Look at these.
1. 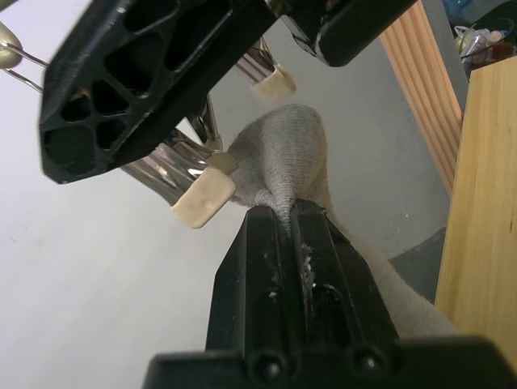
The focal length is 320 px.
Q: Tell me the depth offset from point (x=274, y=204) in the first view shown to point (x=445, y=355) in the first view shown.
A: Around -4.9 centimeters
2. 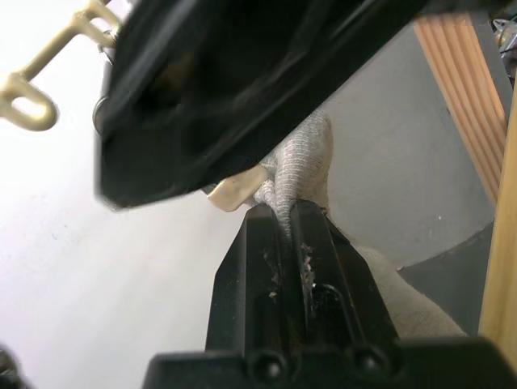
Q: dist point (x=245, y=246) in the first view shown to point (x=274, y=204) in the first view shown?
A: Around 2.6 centimeters
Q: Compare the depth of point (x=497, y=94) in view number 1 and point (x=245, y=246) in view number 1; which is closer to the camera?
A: Point (x=245, y=246) in view number 1
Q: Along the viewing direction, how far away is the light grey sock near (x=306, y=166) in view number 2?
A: Around 9.7 centimeters
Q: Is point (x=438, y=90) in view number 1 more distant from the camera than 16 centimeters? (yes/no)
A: Yes
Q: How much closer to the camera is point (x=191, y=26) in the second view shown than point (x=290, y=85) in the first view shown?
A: 8.7 centimeters
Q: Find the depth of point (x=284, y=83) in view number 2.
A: Around 6.7 centimeters
